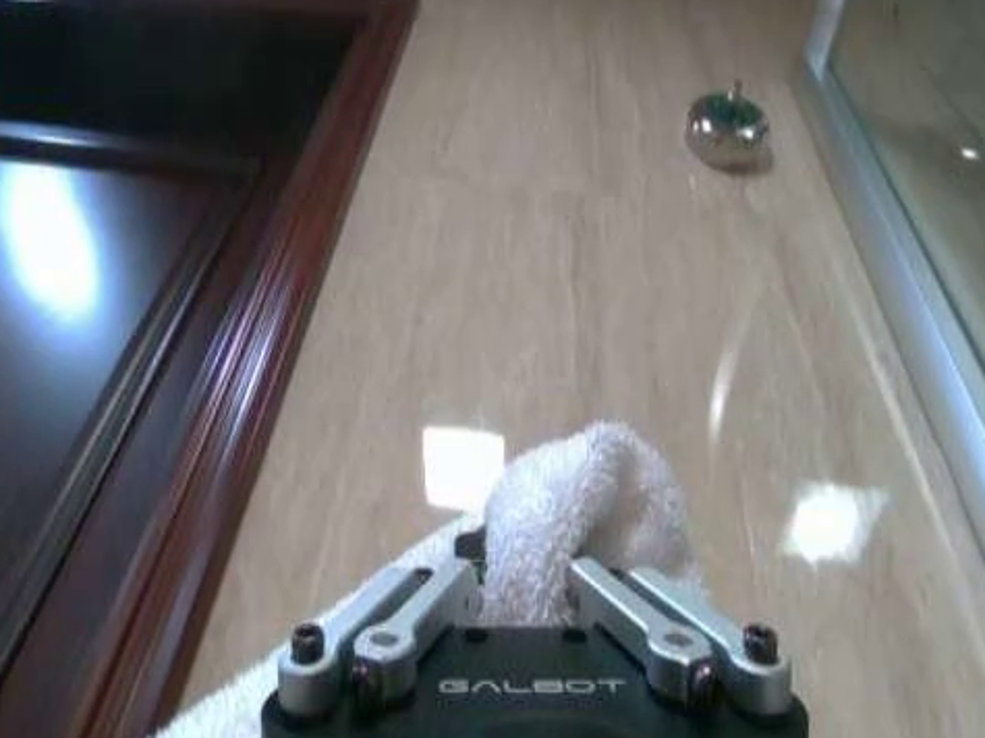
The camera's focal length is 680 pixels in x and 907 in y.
the small round chrome wall fitting grasp width (cm) ... 8.8
depth to the small round chrome wall fitting (cm) ... 72.4
